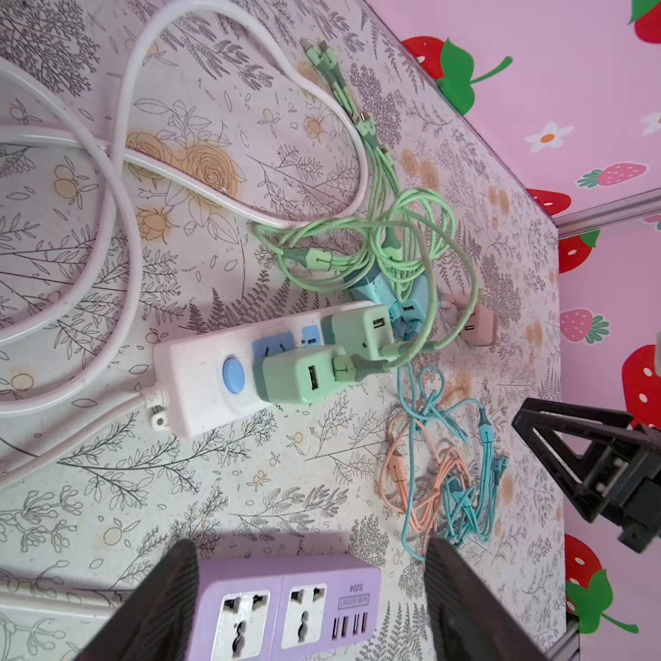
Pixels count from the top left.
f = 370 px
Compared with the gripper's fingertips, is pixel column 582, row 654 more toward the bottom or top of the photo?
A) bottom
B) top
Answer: A
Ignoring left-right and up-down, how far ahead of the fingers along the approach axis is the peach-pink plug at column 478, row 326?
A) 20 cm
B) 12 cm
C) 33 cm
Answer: C
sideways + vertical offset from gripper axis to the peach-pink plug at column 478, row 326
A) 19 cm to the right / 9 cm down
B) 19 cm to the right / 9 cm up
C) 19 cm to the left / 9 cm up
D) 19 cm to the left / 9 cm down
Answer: A
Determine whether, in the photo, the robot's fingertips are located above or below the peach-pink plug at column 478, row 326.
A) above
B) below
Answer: B
